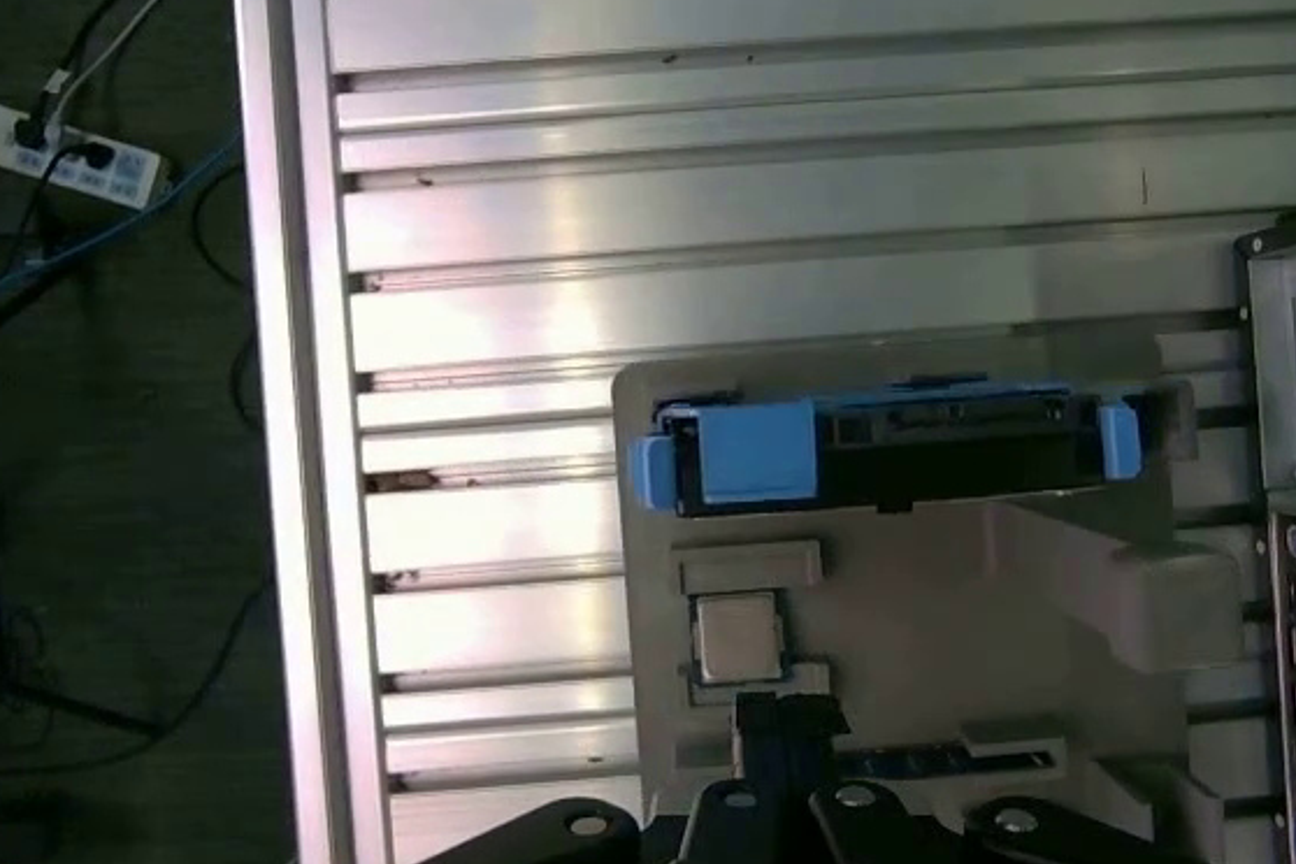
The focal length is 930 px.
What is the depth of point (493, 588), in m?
0.365
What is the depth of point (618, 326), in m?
0.368
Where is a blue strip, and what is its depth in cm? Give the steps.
Location: (1116, 416)
Edge pixels: (1116, 402), (1124, 478)
Size in pixels = sqrt((1124 - 1116)^2 + (478 - 402)^2) = 76 px
Actual size ≈ 1.7 cm
Distance from the camera = focal length * actual size / size in pixels = 930 * 1.7 / 76 = 20.8 cm
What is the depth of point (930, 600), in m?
0.360
